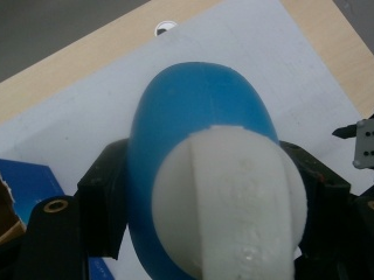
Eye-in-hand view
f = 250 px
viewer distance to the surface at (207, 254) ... 51 mm
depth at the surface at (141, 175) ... 75 mm
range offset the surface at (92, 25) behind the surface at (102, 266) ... 800 mm
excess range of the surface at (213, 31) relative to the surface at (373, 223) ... 463 mm
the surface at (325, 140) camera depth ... 505 mm
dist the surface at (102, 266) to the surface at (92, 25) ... 1172 mm
